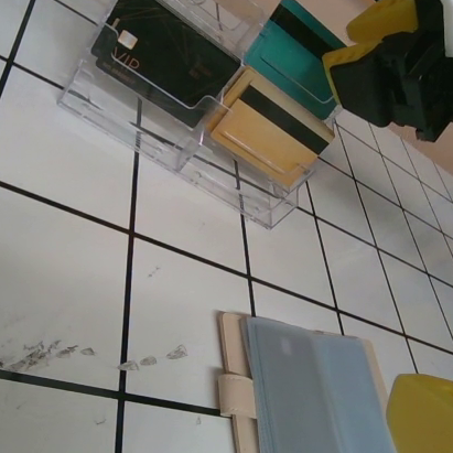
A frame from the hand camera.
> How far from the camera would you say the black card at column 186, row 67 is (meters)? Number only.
0.307
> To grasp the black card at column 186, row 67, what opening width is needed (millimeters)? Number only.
57
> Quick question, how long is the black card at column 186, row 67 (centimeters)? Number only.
9.1
